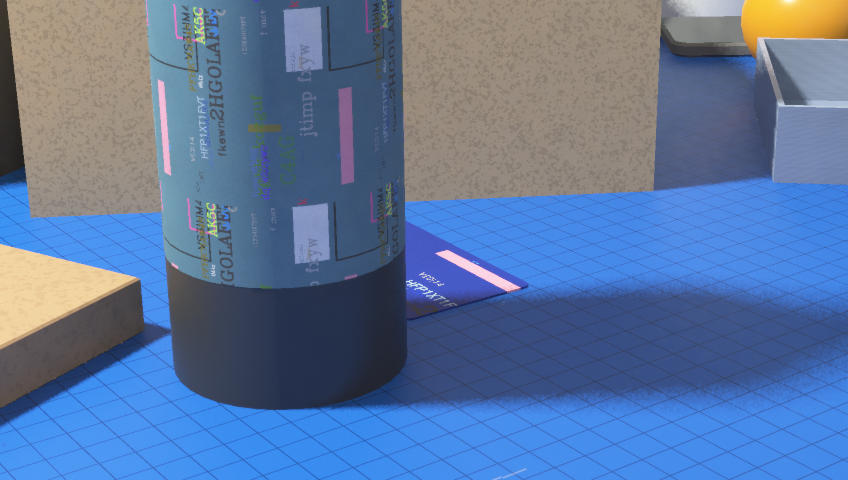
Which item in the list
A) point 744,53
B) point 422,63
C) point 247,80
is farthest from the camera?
point 744,53

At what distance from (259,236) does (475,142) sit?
0.674 feet

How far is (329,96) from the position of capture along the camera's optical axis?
432 millimetres

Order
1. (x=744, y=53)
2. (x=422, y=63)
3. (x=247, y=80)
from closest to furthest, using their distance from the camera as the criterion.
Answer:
(x=247, y=80), (x=422, y=63), (x=744, y=53)

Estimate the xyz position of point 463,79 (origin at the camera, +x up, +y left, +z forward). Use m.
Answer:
(0.065, -0.016, 0.622)

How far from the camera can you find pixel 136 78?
0.609 metres

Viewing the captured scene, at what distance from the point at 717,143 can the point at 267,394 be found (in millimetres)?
322

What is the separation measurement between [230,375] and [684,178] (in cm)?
27.3

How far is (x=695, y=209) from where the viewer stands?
0.625 meters

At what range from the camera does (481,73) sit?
2.040 ft

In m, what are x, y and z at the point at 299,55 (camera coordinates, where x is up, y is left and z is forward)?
(0.051, 0.035, 0.424)

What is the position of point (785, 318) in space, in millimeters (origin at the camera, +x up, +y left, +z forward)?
(-27, -124, 522)

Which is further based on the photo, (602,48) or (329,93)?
(602,48)

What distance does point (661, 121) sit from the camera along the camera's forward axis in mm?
744

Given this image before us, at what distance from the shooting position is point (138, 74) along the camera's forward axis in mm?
608

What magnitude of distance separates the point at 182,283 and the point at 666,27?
503 mm

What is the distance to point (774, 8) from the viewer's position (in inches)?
30.73

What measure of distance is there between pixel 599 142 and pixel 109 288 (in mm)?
230

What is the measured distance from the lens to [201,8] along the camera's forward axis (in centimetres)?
42.2

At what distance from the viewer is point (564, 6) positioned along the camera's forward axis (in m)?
0.615

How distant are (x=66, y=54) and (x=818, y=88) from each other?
0.374m

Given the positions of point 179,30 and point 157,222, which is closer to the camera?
point 179,30
